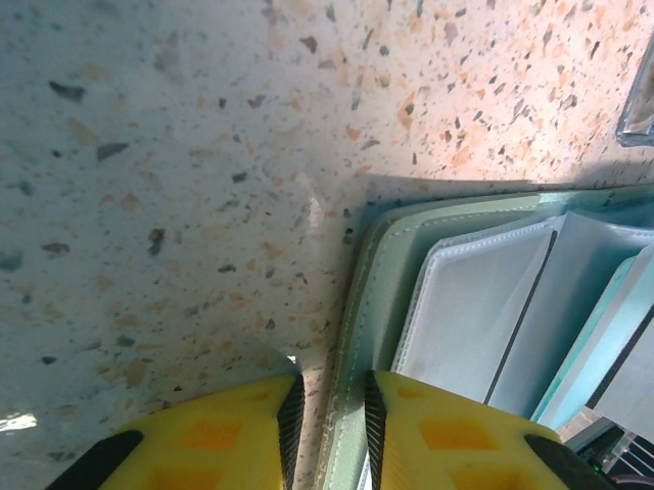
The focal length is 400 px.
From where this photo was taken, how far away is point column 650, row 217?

13 cm.

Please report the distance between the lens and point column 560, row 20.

8 cm.

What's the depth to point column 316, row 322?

8 cm.

